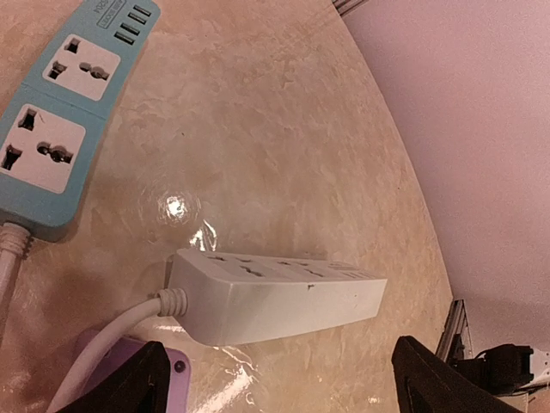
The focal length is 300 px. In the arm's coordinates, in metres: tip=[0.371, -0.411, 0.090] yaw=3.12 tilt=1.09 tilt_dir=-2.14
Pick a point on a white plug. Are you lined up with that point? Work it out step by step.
White plug: pixel (245, 298)
Going straight down, the gripper lands at: (173, 344)
Error right in the picture ~ 0.003 m
Error up in the picture ~ 0.022 m
Picture right, in the arm's axes = (cos(yaw), sin(yaw)) = (cos(3.12), sin(3.12)) = (-1.000, 0.022)
Picture up, in the arm's axes = (-sin(yaw), cos(yaw)) = (-0.022, -1.000)
Move = error right * picture right + error up * picture up = 0.003 * (-1.000, 0.022) + 0.022 * (-0.022, -1.000) = (-0.003, -0.022) m
New position = tip + move = (0.371, -0.411) + (-0.003, -0.022) = (0.368, -0.433) m
Length of the move = sqrt((-0.003)**2 + (-0.022)**2) = 0.022 m
Lined up (within 0.02 m)? 0.022 >= 0.02, so no
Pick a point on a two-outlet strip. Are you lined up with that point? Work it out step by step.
Two-outlet strip: pixel (56, 115)
Going straight down, the gripper lands at: (173, 344)
Error right in the picture ~ -0.087 m
Error up in the picture ~ 0.090 m
Picture right, in the arm's axes = (cos(yaw), sin(yaw)) = (cos(3.12), sin(3.12)) = (-1.000, 0.022)
Picture up, in the arm's axes = (-sin(yaw), cos(yaw)) = (-0.022, -1.000)
Move = error right * picture right + error up * picture up = -0.087 * (-1.000, 0.022) + 0.090 * (-0.022, -1.000) = (0.085, -0.092) m
New position = tip + move = (0.371, -0.411) + (0.085, -0.092) = (0.456, -0.503) m
Length of the move = sqrt(0.085**2 + (-0.092)**2) = 0.125 m
Lined up (within 0.02 m)? 0.125 >= 0.02, so no
